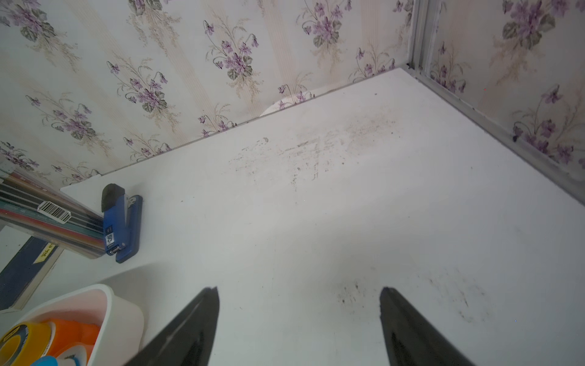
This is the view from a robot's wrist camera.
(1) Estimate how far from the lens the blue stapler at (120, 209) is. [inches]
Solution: about 15.2 inches
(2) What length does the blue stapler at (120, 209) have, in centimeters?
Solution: about 14.1 centimeters
